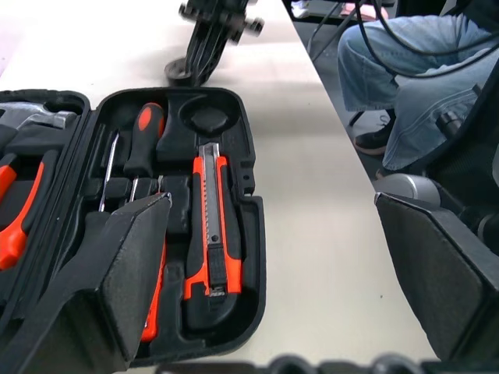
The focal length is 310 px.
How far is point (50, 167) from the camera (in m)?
0.238
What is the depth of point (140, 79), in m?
0.335
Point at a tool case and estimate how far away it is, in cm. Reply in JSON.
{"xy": [90, 327], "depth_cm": 6.0}
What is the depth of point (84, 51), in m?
0.365
